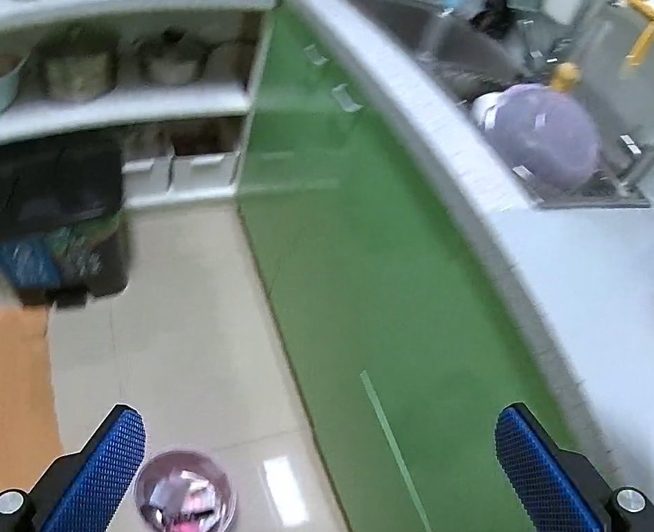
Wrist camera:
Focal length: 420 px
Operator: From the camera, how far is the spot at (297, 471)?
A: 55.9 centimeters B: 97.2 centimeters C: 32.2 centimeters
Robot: B
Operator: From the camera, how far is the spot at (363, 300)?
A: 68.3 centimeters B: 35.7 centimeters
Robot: A
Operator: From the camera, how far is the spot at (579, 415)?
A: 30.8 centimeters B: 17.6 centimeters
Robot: A
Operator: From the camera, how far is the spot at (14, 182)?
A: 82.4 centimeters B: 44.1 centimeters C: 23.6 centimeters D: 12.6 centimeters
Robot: A
